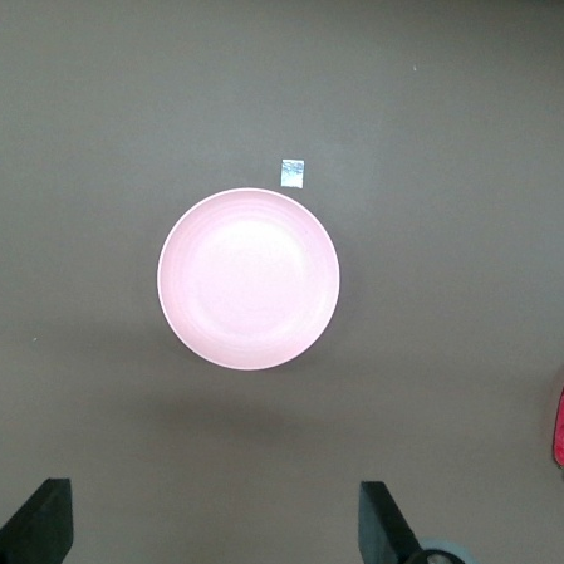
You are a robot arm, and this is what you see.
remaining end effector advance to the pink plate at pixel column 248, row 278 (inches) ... 15.3
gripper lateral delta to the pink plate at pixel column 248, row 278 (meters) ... right by 0.010
